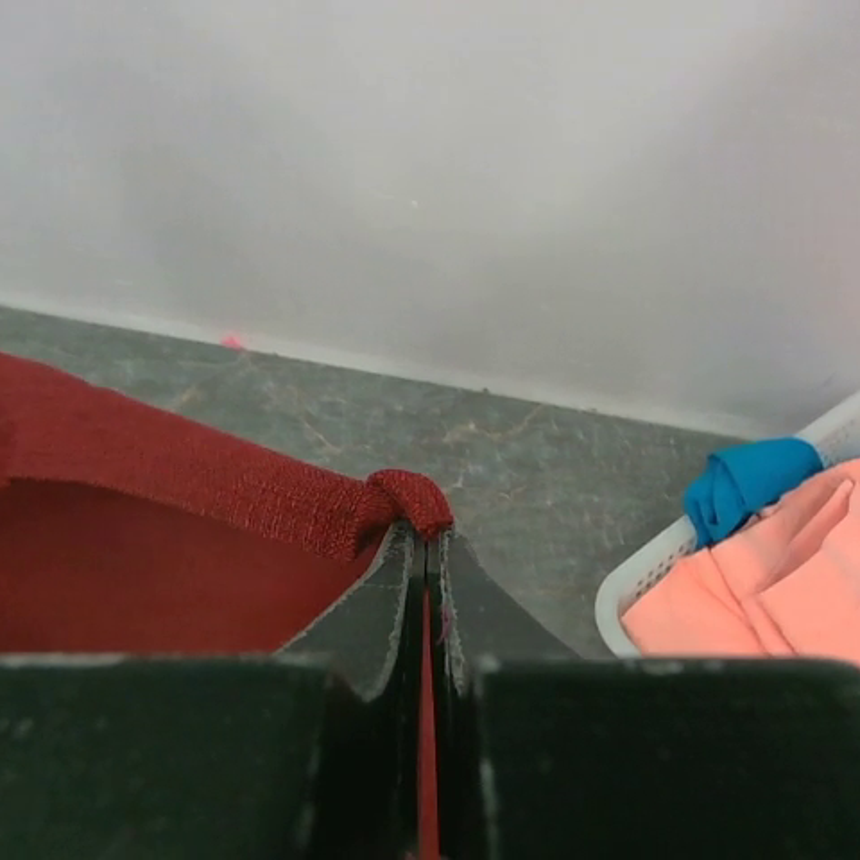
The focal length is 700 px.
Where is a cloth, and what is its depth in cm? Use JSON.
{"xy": [749, 475], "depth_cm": 50.9}
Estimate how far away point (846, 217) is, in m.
0.48
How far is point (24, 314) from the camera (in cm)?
74.9
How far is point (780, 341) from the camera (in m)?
0.58
